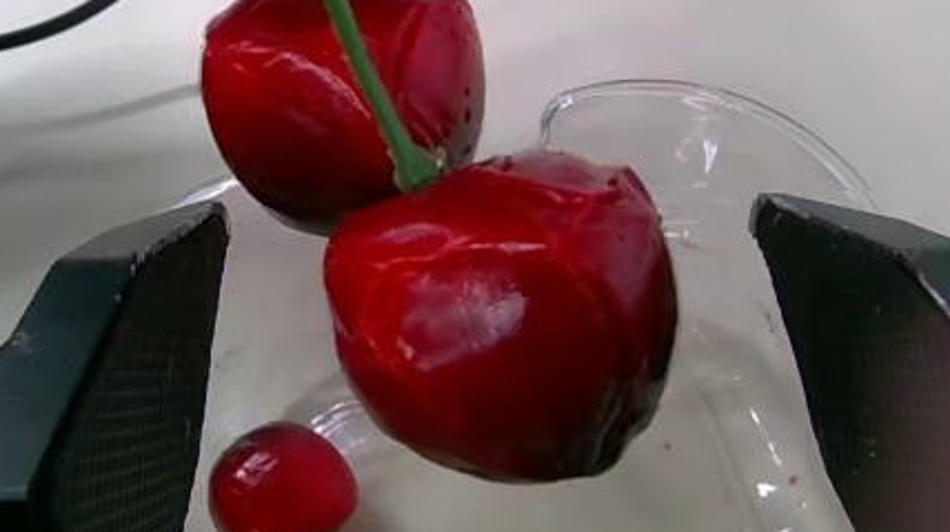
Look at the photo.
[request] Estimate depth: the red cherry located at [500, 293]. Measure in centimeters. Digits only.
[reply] 6.9
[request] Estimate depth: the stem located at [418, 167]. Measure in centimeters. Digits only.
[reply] 8.2
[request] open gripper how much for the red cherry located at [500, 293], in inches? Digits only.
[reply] 1.2
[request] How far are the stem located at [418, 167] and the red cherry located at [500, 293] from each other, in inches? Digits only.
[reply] 0.7
